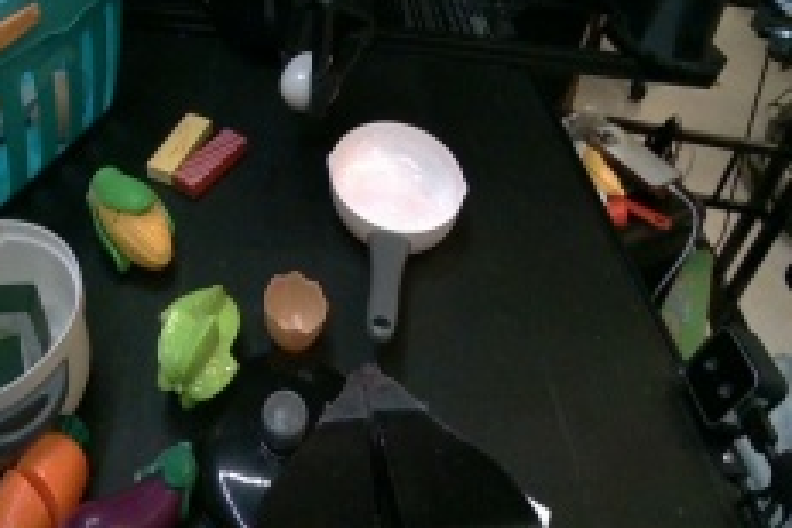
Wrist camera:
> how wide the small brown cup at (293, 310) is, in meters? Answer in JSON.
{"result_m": 0.041}
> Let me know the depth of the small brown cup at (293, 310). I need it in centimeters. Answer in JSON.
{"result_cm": 36.4}
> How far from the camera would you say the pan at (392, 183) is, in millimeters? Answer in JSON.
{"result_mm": 483}
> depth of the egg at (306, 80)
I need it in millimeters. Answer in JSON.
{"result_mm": 435}
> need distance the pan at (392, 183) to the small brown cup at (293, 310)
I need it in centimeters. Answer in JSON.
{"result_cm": 16.6}
